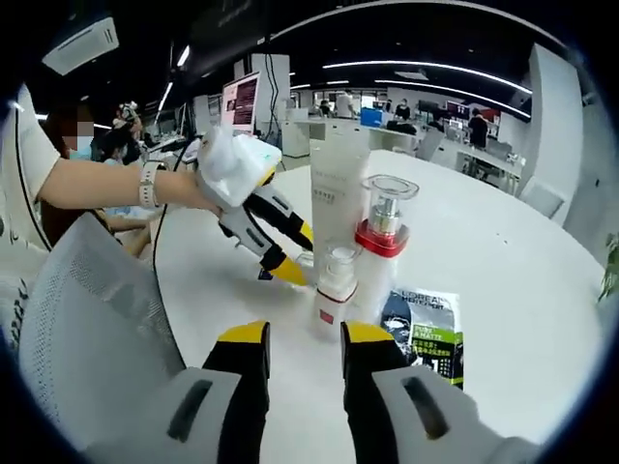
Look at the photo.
Question: Quick check: how far is the dark green sachet near (426, 333) from the pump bottle near (384, 246) in cm? Don't use digits.
Answer: Fifteen centimetres

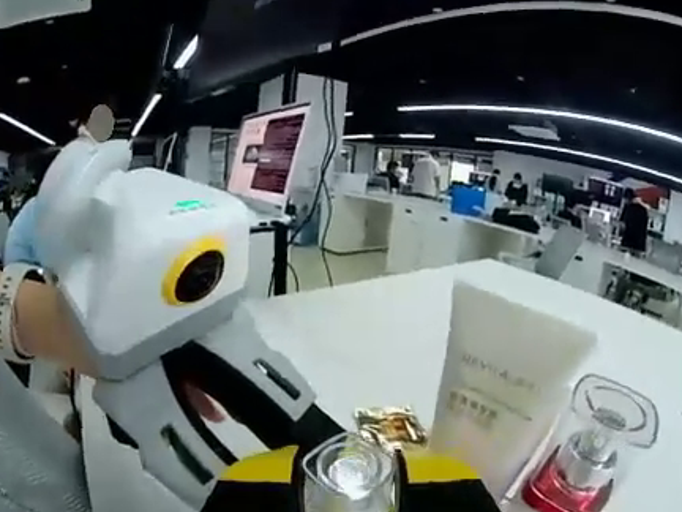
Question: Quick check: how far is point (419, 305) from the cream tube near (507, 381) in cm? Don't use digits.
Answer: Fifty-one centimetres

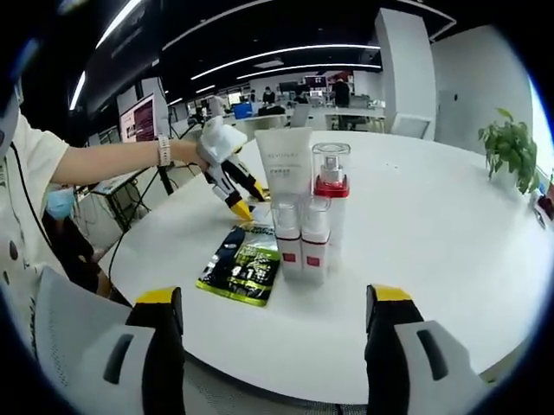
Question: Quick check: how far is the dark green pouch near (242, 264) from the white tube near (285, 169) in cm? Don't use digits.
Answer: Sixteen centimetres

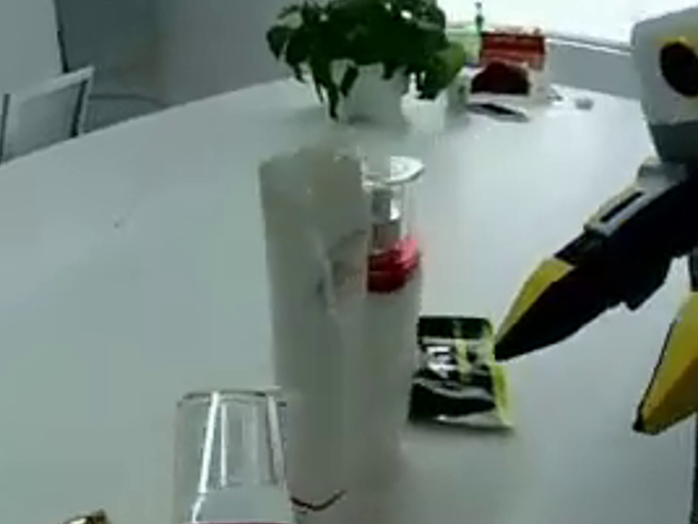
Question: Quick check: how far is the white tube near (311, 316) from the potted plant near (371, 24) in cm? Don't use digits.
Answer: Eighty-eight centimetres

